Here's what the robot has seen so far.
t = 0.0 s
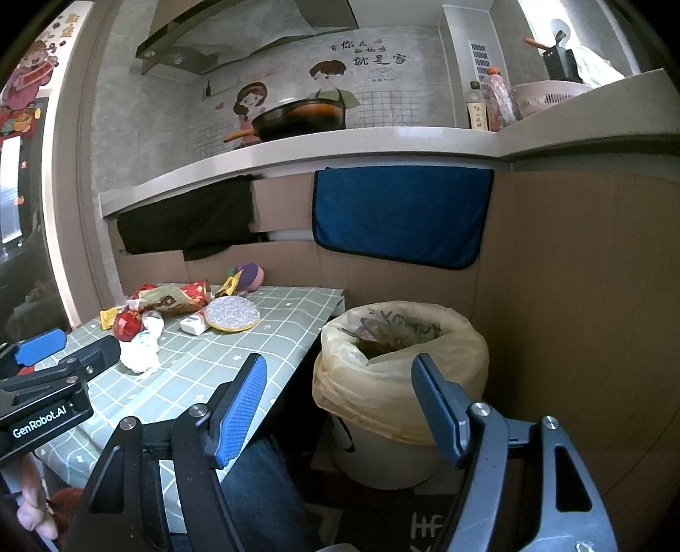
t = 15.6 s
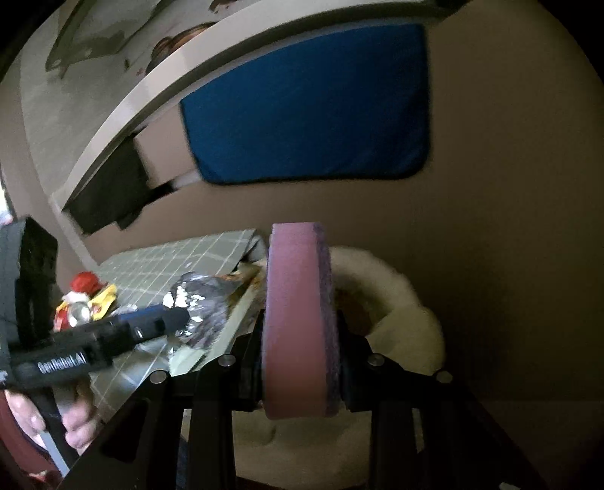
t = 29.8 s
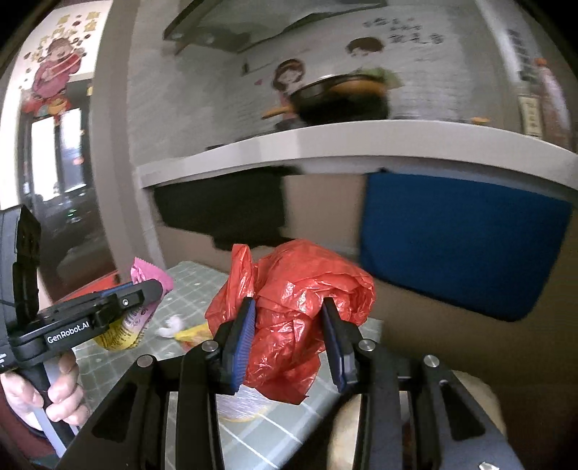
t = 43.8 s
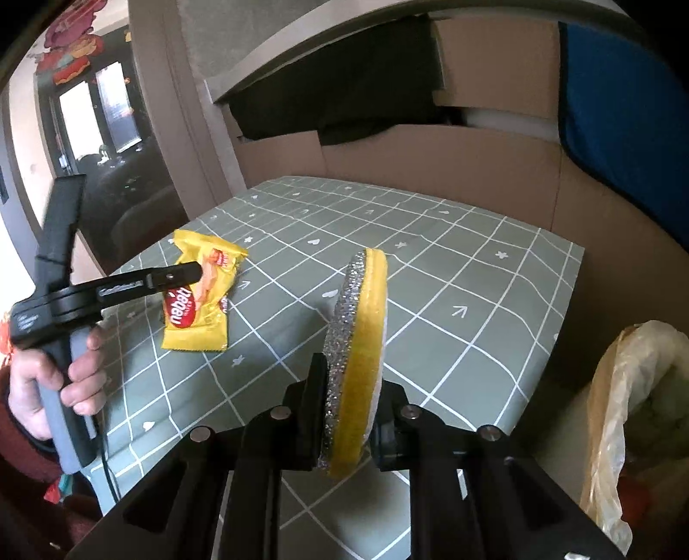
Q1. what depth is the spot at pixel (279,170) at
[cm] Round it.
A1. 67 cm

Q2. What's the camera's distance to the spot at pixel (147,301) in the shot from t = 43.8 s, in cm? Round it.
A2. 29 cm

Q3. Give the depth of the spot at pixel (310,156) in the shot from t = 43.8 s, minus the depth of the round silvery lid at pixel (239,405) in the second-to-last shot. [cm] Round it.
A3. 29 cm

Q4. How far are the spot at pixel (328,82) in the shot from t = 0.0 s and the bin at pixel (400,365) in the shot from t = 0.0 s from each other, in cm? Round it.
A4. 118 cm

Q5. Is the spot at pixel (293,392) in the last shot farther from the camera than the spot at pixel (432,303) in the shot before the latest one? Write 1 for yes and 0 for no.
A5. 0

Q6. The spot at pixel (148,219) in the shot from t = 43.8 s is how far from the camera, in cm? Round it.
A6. 123 cm

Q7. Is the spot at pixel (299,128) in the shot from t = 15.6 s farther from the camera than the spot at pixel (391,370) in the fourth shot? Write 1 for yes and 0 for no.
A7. 1

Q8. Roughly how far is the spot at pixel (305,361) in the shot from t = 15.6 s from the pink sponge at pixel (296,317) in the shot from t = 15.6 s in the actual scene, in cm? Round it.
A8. 2 cm

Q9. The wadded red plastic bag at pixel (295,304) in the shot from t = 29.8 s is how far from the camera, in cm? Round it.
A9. 11 cm

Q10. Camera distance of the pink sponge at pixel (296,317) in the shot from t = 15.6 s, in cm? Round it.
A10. 10 cm

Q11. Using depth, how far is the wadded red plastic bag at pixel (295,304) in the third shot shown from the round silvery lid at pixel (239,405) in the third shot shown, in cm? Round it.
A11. 26 cm

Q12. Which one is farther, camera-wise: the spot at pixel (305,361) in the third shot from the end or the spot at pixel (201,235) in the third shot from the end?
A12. The spot at pixel (201,235) in the third shot from the end

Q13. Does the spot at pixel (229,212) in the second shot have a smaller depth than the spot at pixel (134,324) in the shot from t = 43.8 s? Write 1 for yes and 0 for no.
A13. 0

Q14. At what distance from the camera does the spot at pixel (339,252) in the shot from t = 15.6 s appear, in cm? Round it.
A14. 25 cm

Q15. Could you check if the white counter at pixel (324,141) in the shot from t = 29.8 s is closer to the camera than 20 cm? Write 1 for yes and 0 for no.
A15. 0

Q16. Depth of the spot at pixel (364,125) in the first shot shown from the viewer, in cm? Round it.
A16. 95 cm

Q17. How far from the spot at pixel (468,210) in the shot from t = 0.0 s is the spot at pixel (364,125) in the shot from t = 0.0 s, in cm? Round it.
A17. 73 cm

